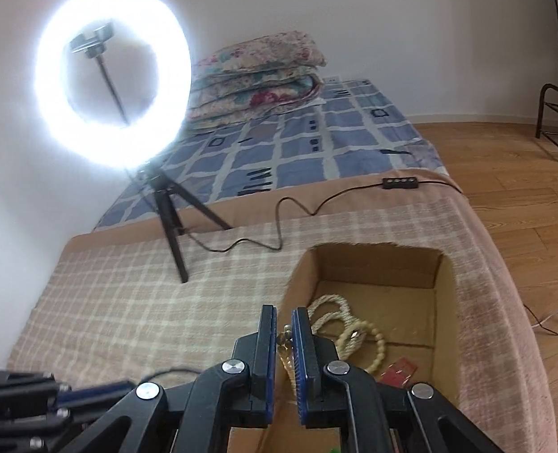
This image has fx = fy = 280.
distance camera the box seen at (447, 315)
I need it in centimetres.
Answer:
About 23.0 cm.
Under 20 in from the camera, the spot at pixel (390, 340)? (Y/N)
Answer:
Y.
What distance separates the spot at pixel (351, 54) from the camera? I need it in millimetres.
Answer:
It's 1237 mm away.
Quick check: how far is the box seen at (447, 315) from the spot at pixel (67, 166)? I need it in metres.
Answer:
Straight line: 0.979 m.
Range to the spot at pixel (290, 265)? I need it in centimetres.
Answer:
Roughly 39.8 cm.
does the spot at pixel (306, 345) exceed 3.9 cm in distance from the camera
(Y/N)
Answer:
Y.
